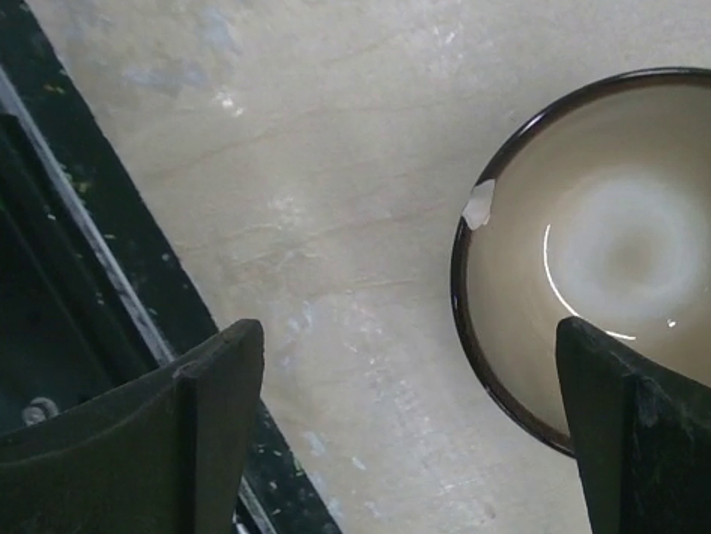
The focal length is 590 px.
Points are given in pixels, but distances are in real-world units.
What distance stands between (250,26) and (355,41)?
0.136ft

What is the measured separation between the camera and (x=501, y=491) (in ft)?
0.771

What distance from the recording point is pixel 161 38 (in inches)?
9.34

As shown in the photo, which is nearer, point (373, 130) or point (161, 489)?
point (161, 489)

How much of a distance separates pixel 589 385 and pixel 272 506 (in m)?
0.198

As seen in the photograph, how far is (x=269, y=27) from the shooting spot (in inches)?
8.90

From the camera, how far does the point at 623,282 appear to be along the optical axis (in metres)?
0.209

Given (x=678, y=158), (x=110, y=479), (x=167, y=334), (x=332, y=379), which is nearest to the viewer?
(x=110, y=479)

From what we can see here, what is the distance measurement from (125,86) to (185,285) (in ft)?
0.281

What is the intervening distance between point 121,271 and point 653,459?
0.806 feet

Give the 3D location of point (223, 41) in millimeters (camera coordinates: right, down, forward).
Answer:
(-50, -87, 231)

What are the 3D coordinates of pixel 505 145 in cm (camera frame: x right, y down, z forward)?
(4.0, -3.3, 15.6)

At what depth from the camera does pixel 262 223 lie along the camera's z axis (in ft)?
0.787

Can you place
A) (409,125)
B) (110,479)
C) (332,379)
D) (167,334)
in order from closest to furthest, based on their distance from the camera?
(110,479) < (409,125) < (332,379) < (167,334)

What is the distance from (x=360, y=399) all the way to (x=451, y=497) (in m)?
0.056

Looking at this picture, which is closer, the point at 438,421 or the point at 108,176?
the point at 438,421

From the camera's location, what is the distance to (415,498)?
0.802 ft

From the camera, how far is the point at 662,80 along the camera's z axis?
144 millimetres

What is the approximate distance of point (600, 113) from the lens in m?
0.159

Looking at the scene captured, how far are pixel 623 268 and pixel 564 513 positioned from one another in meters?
0.102

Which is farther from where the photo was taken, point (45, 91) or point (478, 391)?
point (45, 91)

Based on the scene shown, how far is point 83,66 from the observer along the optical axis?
0.247 meters

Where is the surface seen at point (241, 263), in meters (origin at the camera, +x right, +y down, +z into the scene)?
(-0.046, -0.001, 0.245)
